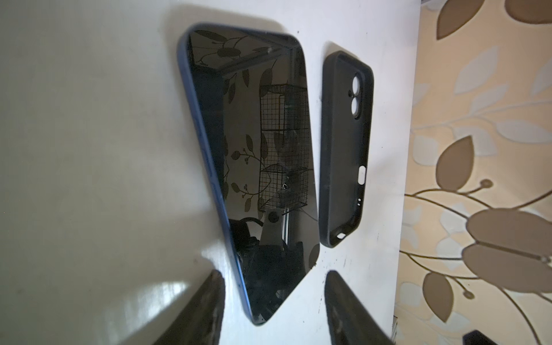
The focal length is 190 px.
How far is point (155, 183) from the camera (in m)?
0.074
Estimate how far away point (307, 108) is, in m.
0.122
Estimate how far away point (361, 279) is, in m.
0.263
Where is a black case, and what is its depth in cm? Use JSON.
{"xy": [346, 131], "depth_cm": 17.4}
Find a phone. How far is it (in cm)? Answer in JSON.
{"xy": [242, 67], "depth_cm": 8.6}
